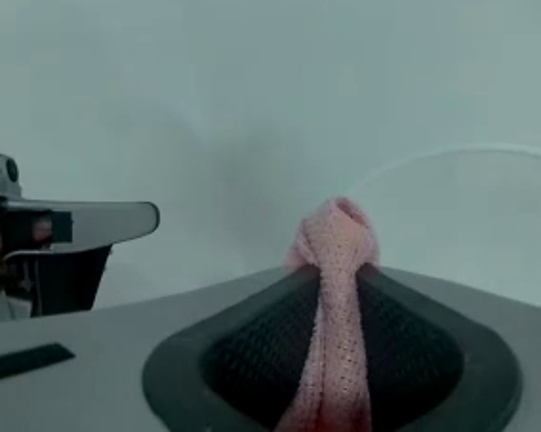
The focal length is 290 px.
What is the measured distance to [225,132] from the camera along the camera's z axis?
77.7 cm

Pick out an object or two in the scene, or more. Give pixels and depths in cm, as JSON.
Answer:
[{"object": "pink cloth", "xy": [332, 364], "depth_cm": 10.7}]

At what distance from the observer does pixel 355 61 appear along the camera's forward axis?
0.466m

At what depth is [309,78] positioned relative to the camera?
54.5 centimetres

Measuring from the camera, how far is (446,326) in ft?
0.215

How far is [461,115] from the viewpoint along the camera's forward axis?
0.388 metres

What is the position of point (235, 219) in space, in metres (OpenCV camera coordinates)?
(-0.107, 0.012, 0.909)

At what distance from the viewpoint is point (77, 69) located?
547 millimetres

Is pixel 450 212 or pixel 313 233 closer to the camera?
pixel 313 233

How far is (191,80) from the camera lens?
751 mm

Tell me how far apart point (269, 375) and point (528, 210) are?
0.193m

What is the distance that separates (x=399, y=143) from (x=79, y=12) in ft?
2.502

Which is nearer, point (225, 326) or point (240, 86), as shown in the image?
point (225, 326)

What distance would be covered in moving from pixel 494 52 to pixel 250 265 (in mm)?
867

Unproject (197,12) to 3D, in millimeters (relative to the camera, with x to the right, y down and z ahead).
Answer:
(-231, -538, 668)

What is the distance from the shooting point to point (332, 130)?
56.5cm

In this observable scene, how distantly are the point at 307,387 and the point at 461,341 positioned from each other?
0.068m

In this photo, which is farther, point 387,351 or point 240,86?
point 240,86
